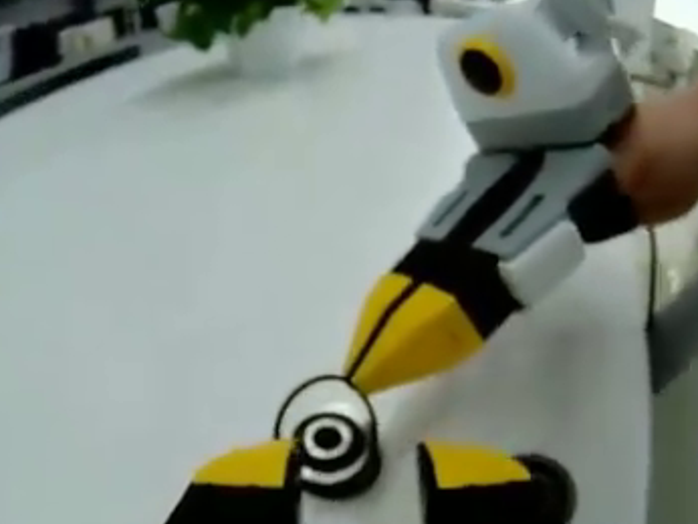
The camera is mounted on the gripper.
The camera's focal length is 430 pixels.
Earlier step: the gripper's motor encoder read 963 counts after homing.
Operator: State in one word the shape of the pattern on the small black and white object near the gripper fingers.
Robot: circles
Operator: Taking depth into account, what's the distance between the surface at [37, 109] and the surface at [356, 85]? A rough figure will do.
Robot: 72 cm.
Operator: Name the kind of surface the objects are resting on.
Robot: a white tabletop
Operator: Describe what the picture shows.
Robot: A hand holds a grey, black and yellow tool with its pointed tip at a small round object with black and white rings, above a white table with yellow and black gripper fingers at the bottom edge and a green plant in the background.
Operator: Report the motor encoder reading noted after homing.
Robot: 963 counts
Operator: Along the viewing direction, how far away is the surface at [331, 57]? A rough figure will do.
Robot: 84 cm.
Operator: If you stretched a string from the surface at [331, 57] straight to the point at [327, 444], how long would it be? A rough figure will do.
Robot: 84 cm.
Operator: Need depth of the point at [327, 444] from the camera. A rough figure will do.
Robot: 17 cm.
